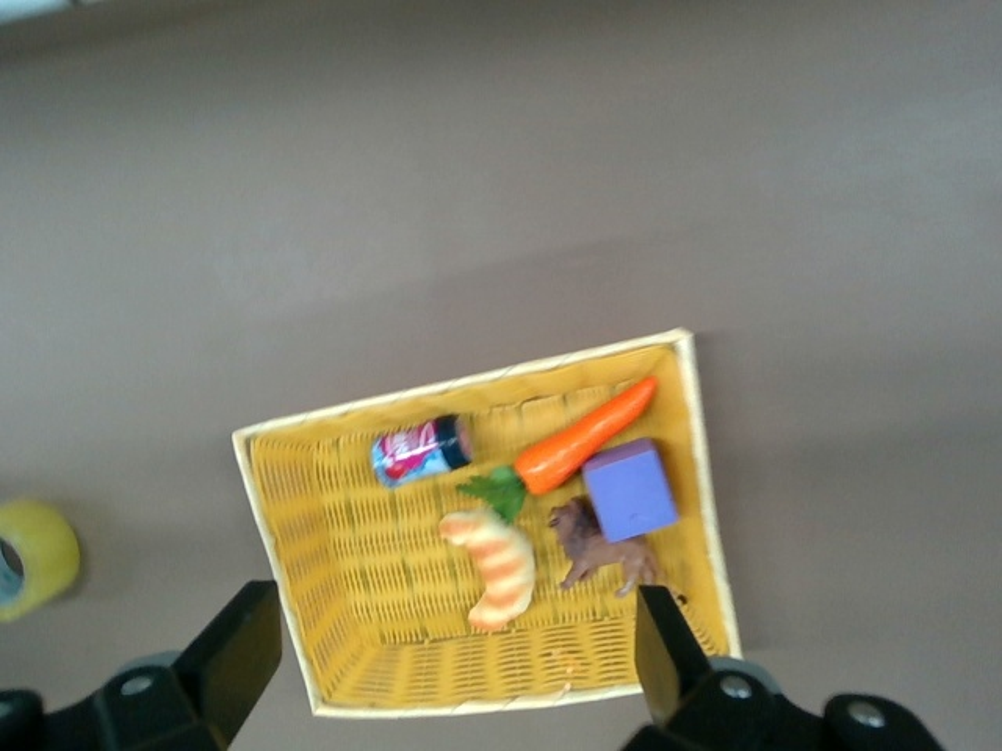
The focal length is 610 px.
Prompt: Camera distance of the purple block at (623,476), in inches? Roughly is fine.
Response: 19 in.

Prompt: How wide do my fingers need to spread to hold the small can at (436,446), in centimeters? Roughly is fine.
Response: 4 cm.

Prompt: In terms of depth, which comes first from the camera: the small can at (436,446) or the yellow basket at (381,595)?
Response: The small can.

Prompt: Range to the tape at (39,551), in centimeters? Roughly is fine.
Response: 59 cm.

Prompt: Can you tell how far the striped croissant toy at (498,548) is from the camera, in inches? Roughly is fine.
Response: 21 in.

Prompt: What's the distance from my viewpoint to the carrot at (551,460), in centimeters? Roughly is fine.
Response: 51 cm.

